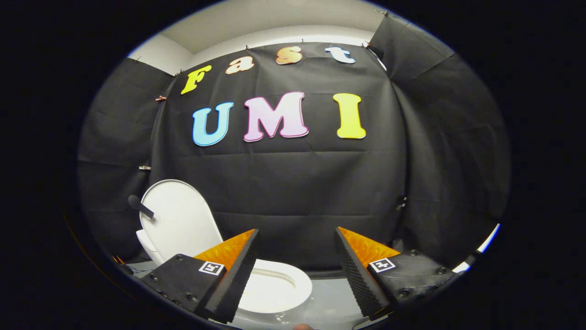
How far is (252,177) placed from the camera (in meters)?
0.761

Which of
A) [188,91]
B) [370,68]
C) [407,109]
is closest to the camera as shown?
[407,109]

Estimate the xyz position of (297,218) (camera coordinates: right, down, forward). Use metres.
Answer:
(0.004, 0.280, 0.732)

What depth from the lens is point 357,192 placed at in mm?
717

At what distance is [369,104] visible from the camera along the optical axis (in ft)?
2.410

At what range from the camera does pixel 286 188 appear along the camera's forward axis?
74.4 centimetres

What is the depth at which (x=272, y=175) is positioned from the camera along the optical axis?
29.65 inches

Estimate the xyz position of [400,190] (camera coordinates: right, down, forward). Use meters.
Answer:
(0.586, 0.129, 0.699)

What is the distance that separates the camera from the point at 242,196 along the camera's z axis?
76.1 cm

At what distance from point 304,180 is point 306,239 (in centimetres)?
36.4

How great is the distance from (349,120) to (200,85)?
3.936ft

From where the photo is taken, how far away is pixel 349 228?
2.325 feet

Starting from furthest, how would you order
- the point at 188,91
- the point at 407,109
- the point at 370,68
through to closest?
the point at 188,91
the point at 370,68
the point at 407,109

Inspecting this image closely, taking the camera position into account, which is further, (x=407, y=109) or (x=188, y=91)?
(x=188, y=91)

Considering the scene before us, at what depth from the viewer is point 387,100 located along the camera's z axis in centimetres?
72.5

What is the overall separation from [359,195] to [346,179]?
117 mm

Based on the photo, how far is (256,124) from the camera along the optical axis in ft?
2.541

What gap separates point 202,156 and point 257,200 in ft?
1.558

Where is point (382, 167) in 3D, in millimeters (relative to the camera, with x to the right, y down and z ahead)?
(455, -21, 713)

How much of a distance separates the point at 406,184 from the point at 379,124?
421 millimetres

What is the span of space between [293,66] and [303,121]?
52.1 centimetres
